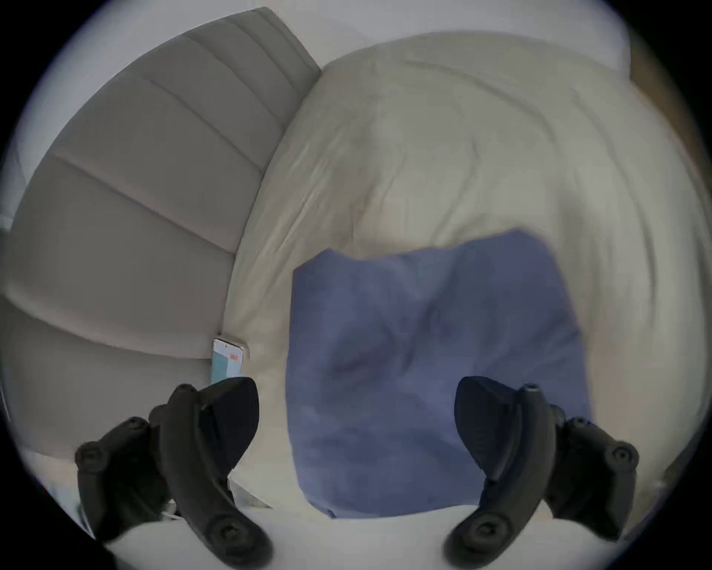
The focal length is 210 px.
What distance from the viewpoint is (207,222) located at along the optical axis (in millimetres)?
252

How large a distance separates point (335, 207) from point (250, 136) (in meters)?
0.272

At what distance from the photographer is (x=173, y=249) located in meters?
0.204

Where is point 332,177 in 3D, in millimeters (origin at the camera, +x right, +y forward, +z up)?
(-31, 255, 143)

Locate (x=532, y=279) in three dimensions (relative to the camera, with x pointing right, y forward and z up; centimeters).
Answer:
(14.4, 13.3, 0.5)

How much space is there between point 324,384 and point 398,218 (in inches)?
6.73

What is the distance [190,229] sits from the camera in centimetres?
22.7

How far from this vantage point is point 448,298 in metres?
0.158

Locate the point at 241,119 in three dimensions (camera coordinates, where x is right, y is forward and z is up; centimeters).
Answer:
(-21.5, 27.5, 31.1)

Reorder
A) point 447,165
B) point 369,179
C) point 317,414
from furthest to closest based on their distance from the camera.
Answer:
1. point 369,179
2. point 447,165
3. point 317,414

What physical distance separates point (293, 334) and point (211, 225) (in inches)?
8.46

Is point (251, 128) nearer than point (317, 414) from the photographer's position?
No

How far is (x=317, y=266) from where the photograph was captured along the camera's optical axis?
211 mm

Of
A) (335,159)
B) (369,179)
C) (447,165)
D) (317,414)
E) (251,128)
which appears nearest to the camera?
(317,414)

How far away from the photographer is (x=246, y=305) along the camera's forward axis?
25.4 cm

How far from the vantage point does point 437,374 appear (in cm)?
14.3

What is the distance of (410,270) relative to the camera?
175 millimetres

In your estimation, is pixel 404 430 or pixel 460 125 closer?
pixel 404 430

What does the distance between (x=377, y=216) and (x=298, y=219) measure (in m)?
0.108

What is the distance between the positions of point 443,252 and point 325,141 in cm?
27.5

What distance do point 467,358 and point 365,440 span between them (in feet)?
0.344

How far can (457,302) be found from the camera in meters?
0.154
